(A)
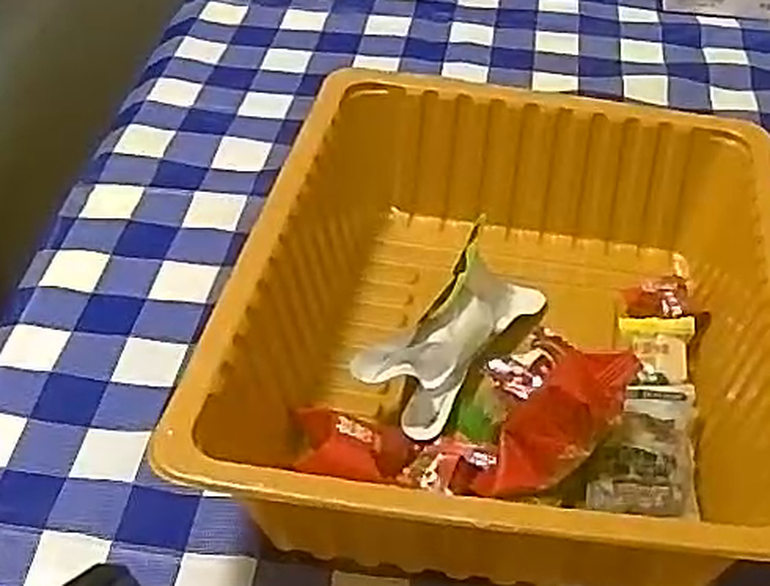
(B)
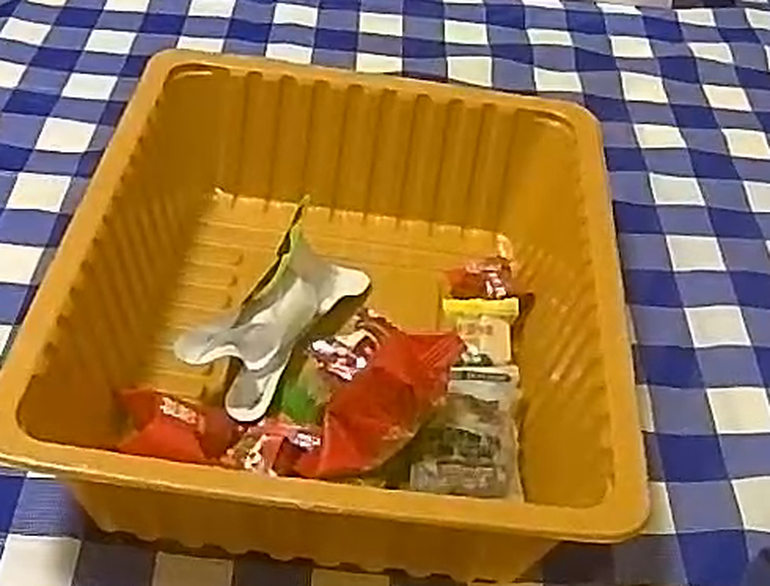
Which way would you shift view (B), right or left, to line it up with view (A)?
right

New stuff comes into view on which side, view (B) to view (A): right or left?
left

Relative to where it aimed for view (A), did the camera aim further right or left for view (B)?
right

